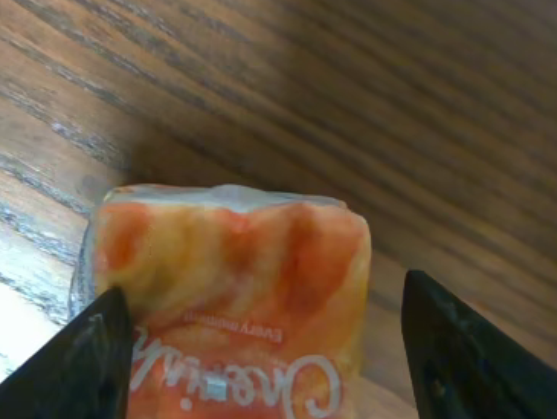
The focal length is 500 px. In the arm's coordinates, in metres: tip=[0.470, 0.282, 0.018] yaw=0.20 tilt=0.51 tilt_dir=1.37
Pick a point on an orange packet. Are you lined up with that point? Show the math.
Orange packet: pixel (234, 260)
Going straight down, the gripper lands at: (247, 325)
Offset right in the image ~ -0.003 m
Offset up in the image ~ 0.014 m
Image right, in the arm's axes = (cos(yaw), sin(yaw)) = (cos(0.20), sin(0.20)) = (0.980, 0.199)
Image up, in the arm's axes = (-sin(yaw), cos(yaw)) = (-0.199, 0.980)
Move = offset right * image right + offset up * image up = -0.003 * (0.980, 0.199) + 0.014 * (-0.199, 0.980) = (-0.006, 0.013) m
Target = tip + move = (0.470, 0.282) + (-0.006, 0.013) = (0.464, 0.295) m
Distance to move = sqrt((-0.006)**2 + 0.013**2) = 0.014 m
Lined up (within 0.02 m)? 0.014 < 0.02, so yes
